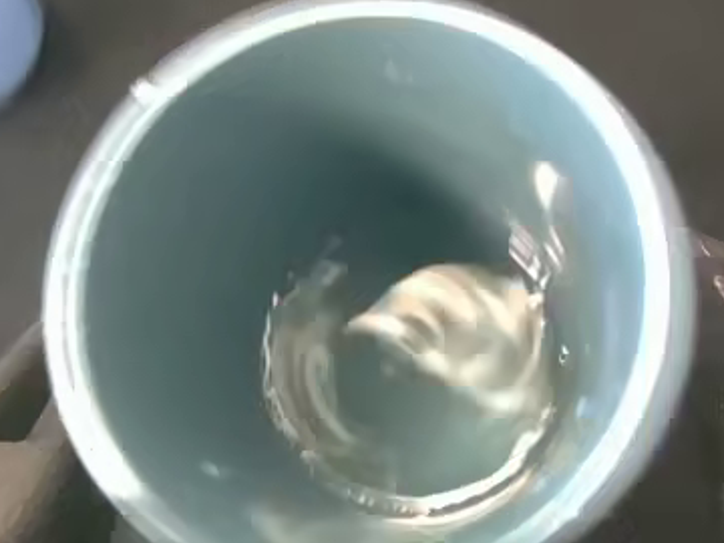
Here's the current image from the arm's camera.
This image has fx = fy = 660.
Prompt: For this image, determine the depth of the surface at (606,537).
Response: roughly 15.3 cm

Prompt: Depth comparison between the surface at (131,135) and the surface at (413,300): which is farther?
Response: the surface at (413,300)

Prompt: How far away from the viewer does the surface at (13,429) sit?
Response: roughly 9.0 cm

